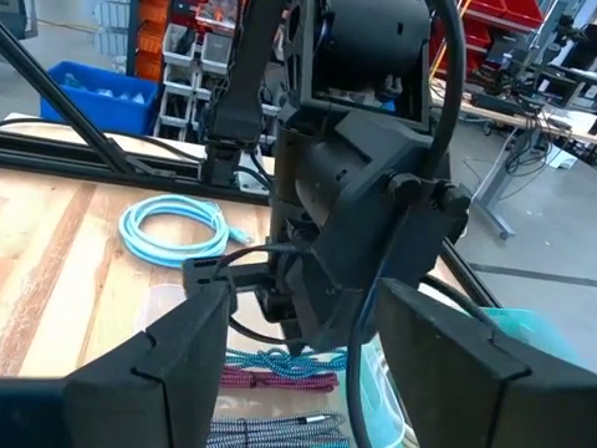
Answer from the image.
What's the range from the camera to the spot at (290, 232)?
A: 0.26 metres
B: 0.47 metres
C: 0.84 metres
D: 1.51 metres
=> A
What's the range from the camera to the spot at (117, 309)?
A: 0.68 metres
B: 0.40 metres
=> B
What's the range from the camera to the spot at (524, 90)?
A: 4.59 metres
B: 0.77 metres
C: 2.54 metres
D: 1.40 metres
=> C
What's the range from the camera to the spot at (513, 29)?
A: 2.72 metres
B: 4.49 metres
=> B
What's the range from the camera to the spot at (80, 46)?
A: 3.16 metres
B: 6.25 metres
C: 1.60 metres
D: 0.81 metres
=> A
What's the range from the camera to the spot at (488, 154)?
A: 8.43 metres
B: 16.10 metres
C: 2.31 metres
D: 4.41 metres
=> D
